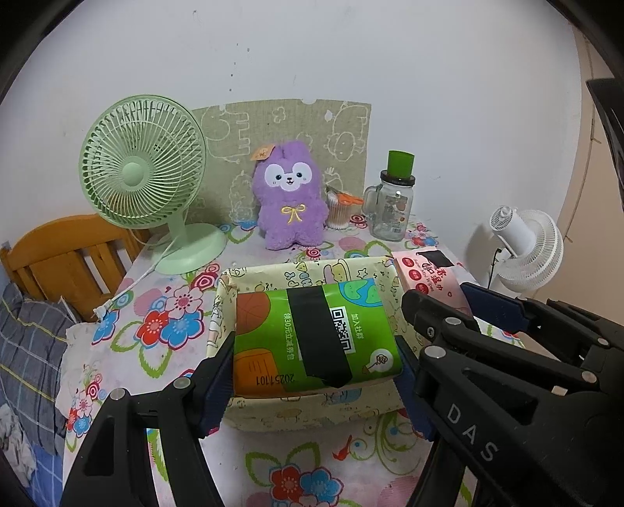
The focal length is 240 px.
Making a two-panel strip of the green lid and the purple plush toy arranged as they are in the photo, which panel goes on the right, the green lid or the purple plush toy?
the green lid
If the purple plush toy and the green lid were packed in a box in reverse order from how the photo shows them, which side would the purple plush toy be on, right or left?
right
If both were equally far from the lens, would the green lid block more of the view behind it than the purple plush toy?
no
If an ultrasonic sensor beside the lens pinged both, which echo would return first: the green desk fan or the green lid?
the green desk fan
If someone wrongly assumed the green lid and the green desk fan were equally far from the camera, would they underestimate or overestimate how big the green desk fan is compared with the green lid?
overestimate
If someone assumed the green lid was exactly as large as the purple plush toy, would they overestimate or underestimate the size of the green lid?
overestimate
